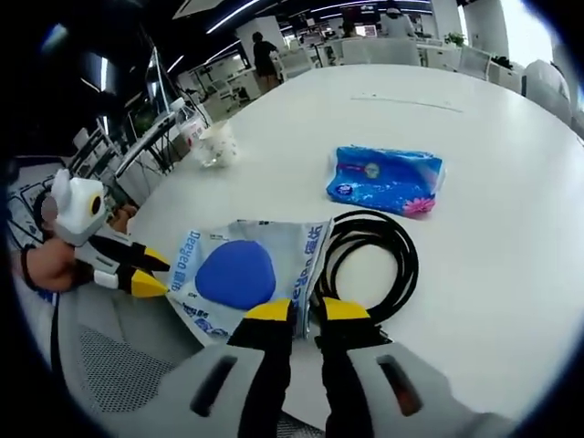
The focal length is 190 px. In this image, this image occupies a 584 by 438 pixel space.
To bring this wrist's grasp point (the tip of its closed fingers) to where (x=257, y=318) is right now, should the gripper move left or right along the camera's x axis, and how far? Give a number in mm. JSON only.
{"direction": "left", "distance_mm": 33}

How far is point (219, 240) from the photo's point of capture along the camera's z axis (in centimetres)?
22.5

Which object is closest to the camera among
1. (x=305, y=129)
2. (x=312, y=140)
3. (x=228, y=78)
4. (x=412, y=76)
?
(x=312, y=140)

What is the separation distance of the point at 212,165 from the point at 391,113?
0.41 m

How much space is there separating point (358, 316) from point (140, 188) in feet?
6.29

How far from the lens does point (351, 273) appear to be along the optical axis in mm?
166

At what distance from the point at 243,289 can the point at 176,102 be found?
392 mm

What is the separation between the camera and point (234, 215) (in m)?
0.27

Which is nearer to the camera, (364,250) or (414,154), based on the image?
(364,250)

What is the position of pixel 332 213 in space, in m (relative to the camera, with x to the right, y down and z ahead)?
(0.036, 0.000, 0.216)

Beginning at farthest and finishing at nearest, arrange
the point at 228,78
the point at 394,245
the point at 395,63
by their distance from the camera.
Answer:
the point at 228,78, the point at 395,63, the point at 394,245

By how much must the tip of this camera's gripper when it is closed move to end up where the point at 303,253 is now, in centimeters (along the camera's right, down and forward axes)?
(-0.9, -2.0, 4.1)

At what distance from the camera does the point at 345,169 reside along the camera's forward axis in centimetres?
23.7

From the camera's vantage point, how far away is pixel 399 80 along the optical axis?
47.4 centimetres

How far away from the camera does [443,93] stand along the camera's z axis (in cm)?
35.8

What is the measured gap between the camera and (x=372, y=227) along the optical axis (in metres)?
0.18

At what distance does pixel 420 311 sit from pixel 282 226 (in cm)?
15.3

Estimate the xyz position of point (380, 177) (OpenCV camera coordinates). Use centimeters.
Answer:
(9.6, -4.4, 21.7)

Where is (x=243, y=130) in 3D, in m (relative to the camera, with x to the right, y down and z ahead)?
(-0.162, -0.234, 0.488)

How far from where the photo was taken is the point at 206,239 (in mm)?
235

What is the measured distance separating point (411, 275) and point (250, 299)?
14.0 centimetres

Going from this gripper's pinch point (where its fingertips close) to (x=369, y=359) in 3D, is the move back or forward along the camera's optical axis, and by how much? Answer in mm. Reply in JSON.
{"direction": "back", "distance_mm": 76}

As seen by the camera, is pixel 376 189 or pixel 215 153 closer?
pixel 376 189

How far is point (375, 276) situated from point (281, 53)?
10.985 ft

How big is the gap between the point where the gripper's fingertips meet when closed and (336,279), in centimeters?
4.5

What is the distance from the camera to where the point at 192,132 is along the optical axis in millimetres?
334
